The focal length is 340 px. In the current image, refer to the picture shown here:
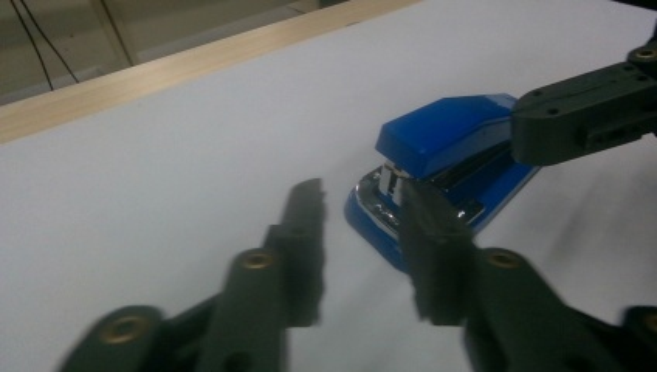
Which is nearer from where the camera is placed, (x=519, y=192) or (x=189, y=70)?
(x=519, y=192)

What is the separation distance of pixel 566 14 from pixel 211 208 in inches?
16.62

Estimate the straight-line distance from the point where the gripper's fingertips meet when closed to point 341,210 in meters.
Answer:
0.07

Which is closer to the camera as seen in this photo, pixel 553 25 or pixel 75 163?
pixel 75 163

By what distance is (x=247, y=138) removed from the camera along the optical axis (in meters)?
0.22

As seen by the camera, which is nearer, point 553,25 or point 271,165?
point 271,165

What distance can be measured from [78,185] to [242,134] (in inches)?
3.91

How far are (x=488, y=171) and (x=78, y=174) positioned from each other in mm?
236

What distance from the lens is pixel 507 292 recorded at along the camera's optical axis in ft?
0.20

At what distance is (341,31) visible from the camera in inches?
13.24

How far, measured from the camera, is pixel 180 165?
0.676 ft

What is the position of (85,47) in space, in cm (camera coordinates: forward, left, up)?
(111.3, 81.1, 46.5)

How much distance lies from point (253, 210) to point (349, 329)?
80 millimetres

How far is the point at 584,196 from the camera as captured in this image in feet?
0.62

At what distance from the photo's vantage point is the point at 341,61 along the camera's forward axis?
295 millimetres

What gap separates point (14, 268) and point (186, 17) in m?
1.38

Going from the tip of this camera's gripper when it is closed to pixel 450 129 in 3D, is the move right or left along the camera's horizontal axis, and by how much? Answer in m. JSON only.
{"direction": "right", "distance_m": 0.040}

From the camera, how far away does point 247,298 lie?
0.06 m

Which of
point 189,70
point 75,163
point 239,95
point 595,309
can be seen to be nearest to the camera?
point 595,309

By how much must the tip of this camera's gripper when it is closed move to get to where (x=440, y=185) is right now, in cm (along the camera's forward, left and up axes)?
(4.4, -4.3, 0.8)

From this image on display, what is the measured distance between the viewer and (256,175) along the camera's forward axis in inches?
7.86

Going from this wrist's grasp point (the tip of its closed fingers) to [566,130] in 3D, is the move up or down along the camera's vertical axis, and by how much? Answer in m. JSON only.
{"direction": "up", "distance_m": 0.026}

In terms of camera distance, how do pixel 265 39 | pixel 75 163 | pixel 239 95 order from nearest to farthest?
1. pixel 75 163
2. pixel 239 95
3. pixel 265 39

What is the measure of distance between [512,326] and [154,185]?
0.633ft

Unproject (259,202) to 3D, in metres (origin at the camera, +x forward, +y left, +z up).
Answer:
(0.186, 0.038, -0.009)

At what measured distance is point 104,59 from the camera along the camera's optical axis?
117.1 centimetres

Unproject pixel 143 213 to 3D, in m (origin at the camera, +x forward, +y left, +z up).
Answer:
(0.181, 0.100, -0.014)
